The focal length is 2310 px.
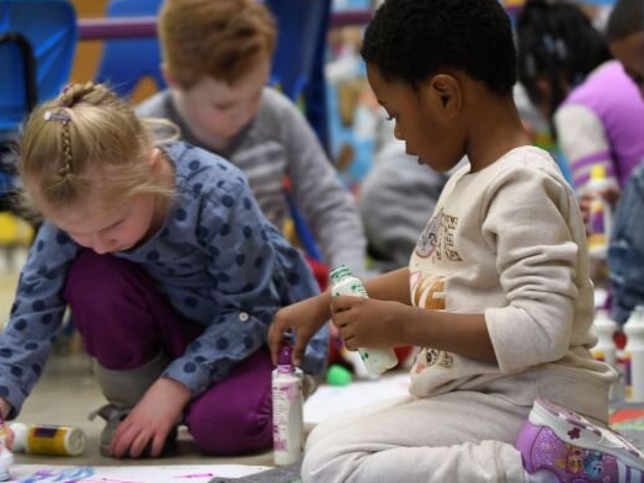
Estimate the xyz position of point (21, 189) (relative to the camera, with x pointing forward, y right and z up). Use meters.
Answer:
(3.92, -0.51, 0.09)

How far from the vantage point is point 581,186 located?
19.3ft

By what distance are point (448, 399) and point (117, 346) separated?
3.21 feet

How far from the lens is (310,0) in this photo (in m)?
6.45

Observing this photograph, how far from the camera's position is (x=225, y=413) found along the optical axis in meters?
3.79

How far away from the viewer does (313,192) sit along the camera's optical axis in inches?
214

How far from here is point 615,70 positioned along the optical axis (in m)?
6.11

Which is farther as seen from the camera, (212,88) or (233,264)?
(212,88)

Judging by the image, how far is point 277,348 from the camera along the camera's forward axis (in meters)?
3.53

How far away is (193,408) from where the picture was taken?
12.6 feet

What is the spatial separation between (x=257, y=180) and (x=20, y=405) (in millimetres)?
1705

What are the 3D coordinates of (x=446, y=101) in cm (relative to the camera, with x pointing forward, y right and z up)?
(307, 17, 19)

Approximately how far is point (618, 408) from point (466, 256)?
137 centimetres

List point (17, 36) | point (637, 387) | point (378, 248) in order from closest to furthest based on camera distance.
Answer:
point (637, 387)
point (17, 36)
point (378, 248)

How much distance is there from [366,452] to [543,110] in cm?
400

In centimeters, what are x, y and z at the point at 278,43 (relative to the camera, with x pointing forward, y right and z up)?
(647, -12, 55)

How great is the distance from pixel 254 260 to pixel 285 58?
104 inches

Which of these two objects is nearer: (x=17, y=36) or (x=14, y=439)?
(x=14, y=439)

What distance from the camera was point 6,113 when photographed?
18.6 feet

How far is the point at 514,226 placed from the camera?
9.57 ft

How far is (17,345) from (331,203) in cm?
169

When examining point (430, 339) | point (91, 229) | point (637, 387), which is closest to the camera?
point (430, 339)

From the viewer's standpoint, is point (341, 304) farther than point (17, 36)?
No
